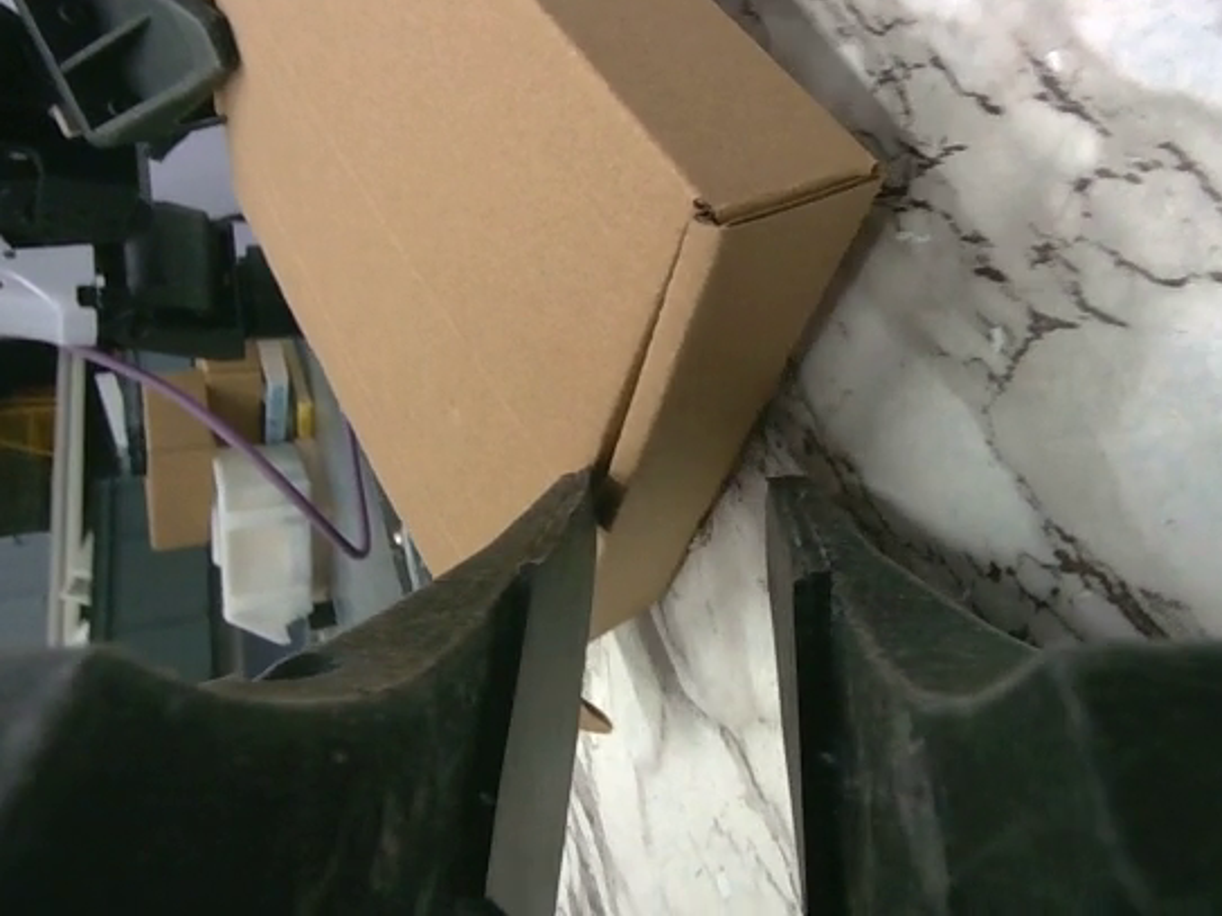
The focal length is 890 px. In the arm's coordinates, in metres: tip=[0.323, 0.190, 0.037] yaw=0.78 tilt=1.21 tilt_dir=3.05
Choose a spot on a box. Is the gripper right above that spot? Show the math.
Box: pixel (552, 217)
Spot straight below the gripper: (684, 488)
Error right in the image ≈ -0.003 m
Error up in the image ≈ 0.044 m
Image right, in the arm's axes = (cos(yaw), sin(yaw)) = (cos(0.78), sin(0.78)) = (0.711, 0.703)
Image up, in the arm's axes = (-sin(yaw), cos(yaw)) = (-0.703, 0.711)
Move = error right × image right + error up × image up = -0.003 × (0.711, 0.703) + 0.044 × (-0.703, 0.711) = (-0.033, 0.029) m
New position = tip + move = (0.323, 0.190) + (-0.033, 0.029) = (0.290, 0.219) m
Distance to move = √((-0.033)² + 0.029²) = 0.044 m
Lined up (within 0.02 m)? 0.044 ≥ 0.02, so no
